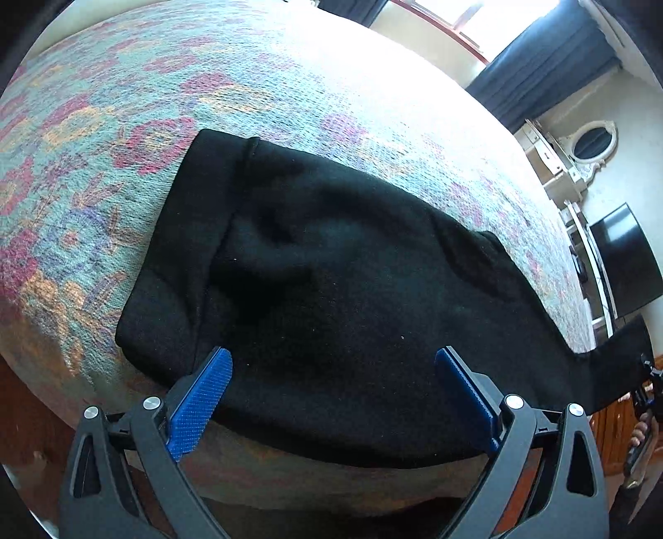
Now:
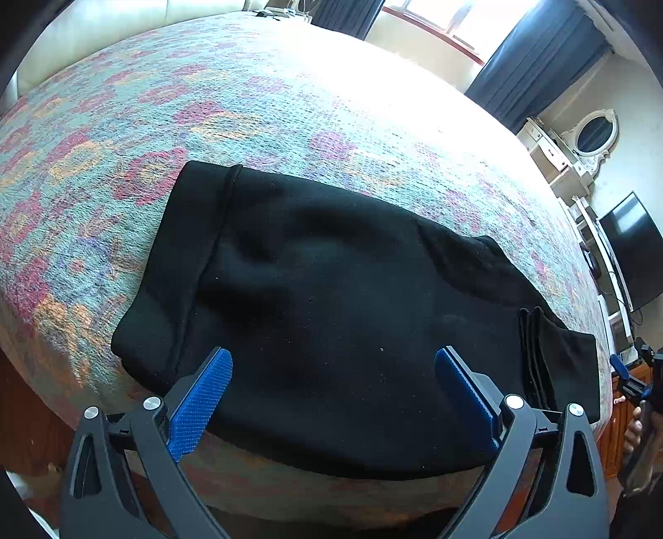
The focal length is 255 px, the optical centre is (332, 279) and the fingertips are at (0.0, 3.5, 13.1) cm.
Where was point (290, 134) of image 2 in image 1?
[302, 112]
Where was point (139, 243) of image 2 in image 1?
[142, 215]
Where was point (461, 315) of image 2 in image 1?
[468, 307]
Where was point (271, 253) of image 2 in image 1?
[289, 233]
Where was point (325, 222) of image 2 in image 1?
[344, 202]
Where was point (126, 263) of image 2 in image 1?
[126, 236]
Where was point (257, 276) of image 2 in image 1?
[275, 257]
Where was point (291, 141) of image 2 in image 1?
[303, 120]
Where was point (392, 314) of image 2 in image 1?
[408, 301]
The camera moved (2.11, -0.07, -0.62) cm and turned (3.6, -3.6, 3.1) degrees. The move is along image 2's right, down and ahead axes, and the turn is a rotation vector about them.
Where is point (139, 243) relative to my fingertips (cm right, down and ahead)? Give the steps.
In image 1: (142, 215)
Lens distortion: too large to triangulate
Depth: about 14.6 cm
Right of the camera: about -14.1 cm
Down from the camera: about -2.6 cm
From the fingertips = (right, down, depth) - fingertips = (-14.1, -2.6, 14.6) - (0.0, 3.5, 13.1) = (-14.1, -6.1, 1.5) cm
Between the fingers? no
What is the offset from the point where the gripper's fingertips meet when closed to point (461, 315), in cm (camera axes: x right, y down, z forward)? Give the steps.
In image 1: (468, 307)
Lens distortion: too large to triangulate
Depth: about 20.2 cm
Right of the camera: about 11.3 cm
Down from the camera: about 3.2 cm
From the fingertips = (right, down, depth) - fingertips = (11.3, 3.2, 20.2) - (0.0, 3.5, 13.1) = (11.3, -0.3, 7.1) cm
Between the fingers? no
